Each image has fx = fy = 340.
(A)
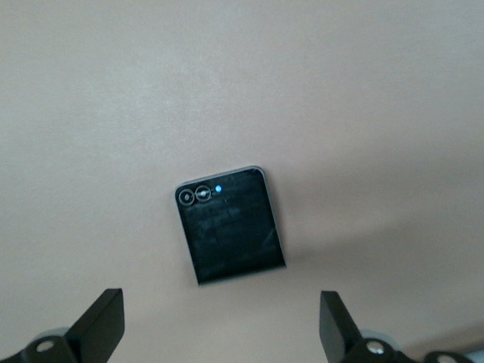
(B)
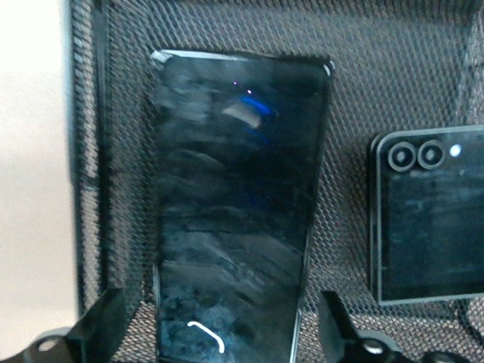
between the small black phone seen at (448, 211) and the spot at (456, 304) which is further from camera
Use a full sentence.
Of the small black phone seen at (448, 211) and the spot at (456, 304), the more remote from the camera is the spot at (456, 304).
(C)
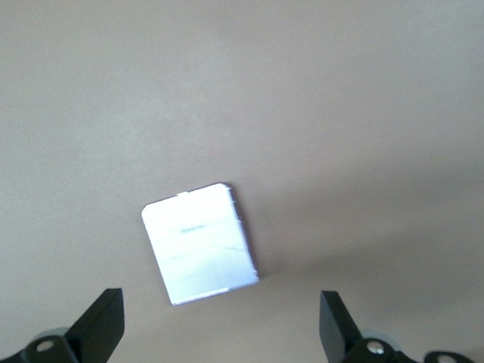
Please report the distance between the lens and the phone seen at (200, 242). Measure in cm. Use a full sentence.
The camera is separated from the phone seen at (200, 242) by 28.3 cm.
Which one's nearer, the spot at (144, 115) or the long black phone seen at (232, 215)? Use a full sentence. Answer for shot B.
Of the spot at (144, 115) and the long black phone seen at (232, 215), the one in front from the camera's view is the long black phone seen at (232, 215).
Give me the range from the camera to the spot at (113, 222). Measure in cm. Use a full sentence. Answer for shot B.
Looking through the camera, the spot at (113, 222) is about 17.3 cm away.
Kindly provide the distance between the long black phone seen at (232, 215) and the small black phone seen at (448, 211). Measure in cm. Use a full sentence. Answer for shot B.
Measured in 3D, the distance from the long black phone seen at (232, 215) to the small black phone seen at (448, 211) is 9.8 cm.
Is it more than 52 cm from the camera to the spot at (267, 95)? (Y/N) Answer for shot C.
N.
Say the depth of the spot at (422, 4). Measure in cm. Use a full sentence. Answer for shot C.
Measured from the camera, the spot at (422, 4) is 26.5 cm away.
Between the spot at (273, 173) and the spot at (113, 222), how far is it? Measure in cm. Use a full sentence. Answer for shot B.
The real-world distance between the spot at (113, 222) and the spot at (273, 173) is approximately 8.6 cm.
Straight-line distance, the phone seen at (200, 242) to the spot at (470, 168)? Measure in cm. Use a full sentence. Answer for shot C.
The distance of the phone seen at (200, 242) from the spot at (470, 168) is about 23.1 cm.
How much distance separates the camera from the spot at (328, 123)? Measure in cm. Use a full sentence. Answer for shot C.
Seen from the camera, the spot at (328, 123) lies at a depth of 27.6 cm.
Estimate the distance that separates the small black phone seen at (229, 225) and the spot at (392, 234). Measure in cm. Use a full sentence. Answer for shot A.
Measured point to point, the small black phone seen at (229, 225) and the spot at (392, 234) are 13.1 cm apart.
